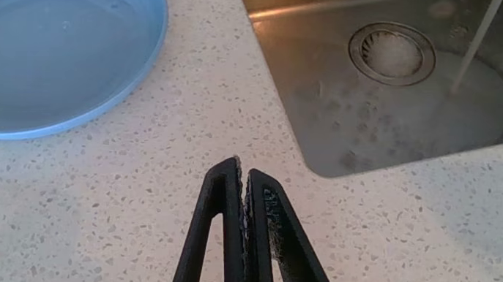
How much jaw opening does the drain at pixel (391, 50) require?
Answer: 10.8cm
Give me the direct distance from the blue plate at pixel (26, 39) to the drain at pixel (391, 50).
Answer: 46.2cm
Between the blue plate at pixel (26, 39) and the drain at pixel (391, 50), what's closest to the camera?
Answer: The blue plate
